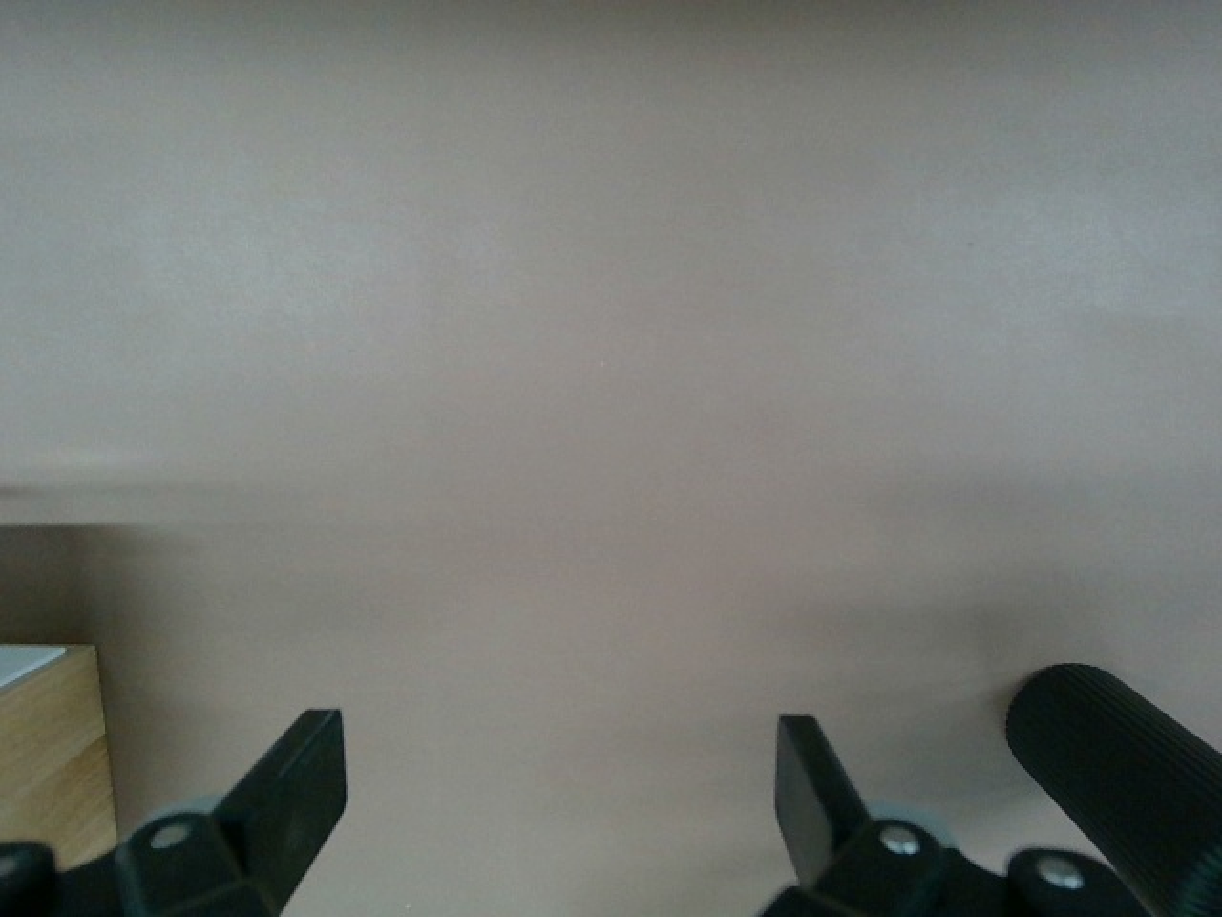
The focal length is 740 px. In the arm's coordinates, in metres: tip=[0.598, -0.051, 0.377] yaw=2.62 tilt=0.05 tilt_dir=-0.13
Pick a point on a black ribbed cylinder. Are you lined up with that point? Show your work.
Black ribbed cylinder: at (1127, 772)
Where the gripper would land: (618, 474)
Gap right in the picture ≈ 0.302 m
Gap up in the picture ≈ -0.163 m
Picture right, in the arm's axes = (cos(yaw), sin(yaw)) = (cos(2.62), sin(2.62)) = (-0.867, 0.498)
Picture up, in the arm's axes = (-sin(yaw), cos(yaw)) = (-0.498, -0.867)
Move = gap right × picture right + gap up × picture up = 0.302 × (-0.867, 0.498) + (-0.163) × (-0.498, -0.867) = (-0.181, 0.292) m
Target = tip + move = (0.598, -0.051) + (-0.181, 0.292) = (0.417, 0.241) m
Distance to move = √((-0.181)² + 0.292²) = 0.344 m
Lined up (within 0.02 m)? 0.344 ≥ 0.02, so no
